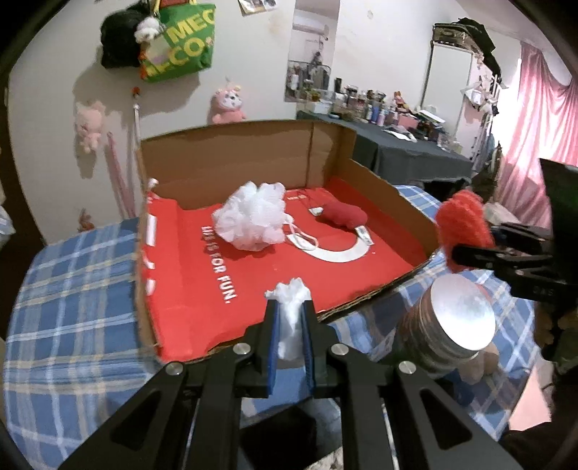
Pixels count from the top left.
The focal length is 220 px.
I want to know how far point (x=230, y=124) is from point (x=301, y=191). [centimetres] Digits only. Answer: 19.0
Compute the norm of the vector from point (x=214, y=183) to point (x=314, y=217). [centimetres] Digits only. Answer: 17.5
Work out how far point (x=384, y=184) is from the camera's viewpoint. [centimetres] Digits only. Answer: 32.8
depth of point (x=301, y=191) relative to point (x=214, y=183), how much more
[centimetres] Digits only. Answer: 8.4
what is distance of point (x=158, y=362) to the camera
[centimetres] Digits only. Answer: 16.6
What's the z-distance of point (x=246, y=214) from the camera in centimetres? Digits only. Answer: 25.3
